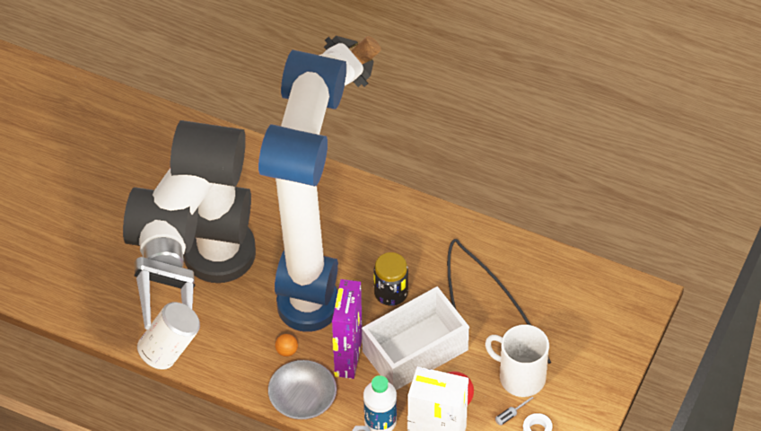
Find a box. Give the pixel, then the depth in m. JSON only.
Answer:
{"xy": [437, 401], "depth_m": 4.425}

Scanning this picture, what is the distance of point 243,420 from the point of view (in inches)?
215.99

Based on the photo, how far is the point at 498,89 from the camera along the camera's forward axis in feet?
19.726

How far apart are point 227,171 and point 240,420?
1124 mm

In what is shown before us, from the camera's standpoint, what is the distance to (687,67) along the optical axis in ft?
19.836

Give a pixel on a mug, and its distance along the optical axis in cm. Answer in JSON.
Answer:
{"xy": [521, 359], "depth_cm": 467.3}

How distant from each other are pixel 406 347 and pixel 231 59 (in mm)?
1571

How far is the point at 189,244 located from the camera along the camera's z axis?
4.603 metres

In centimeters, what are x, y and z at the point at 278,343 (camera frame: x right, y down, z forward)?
(-19.1, 24.0, 465.9)

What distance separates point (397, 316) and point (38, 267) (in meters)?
0.718

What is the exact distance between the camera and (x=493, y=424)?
15.083 feet

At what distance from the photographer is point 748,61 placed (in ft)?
19.868

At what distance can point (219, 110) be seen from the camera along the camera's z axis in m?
5.981

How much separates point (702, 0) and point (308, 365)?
6.445 feet

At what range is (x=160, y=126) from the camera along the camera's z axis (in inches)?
196.88

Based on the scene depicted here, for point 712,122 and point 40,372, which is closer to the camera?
point 40,372

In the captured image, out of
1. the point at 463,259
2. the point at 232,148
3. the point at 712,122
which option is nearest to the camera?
the point at 232,148

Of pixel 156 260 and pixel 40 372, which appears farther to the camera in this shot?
pixel 40 372

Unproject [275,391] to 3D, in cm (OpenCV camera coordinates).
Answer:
(-19.5, 32.7, 462.4)
